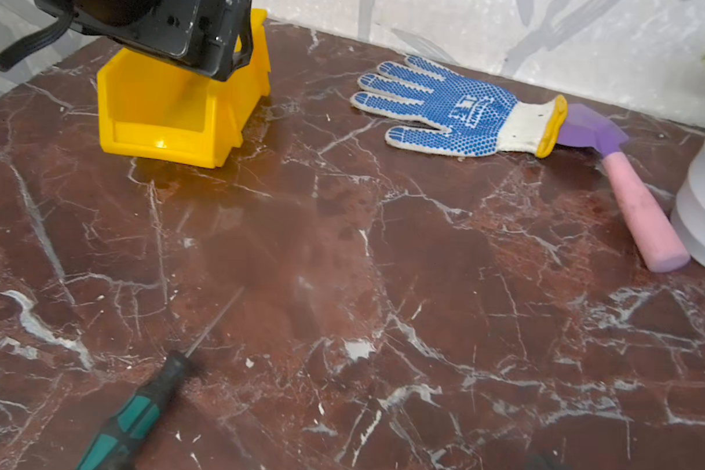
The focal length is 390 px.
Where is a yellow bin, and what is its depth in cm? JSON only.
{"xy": [159, 101], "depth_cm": 44.8}
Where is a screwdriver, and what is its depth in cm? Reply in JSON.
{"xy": [128, 426], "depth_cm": 23.3}
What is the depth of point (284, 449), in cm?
24.3
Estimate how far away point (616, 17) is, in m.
0.419
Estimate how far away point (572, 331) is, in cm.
28.0
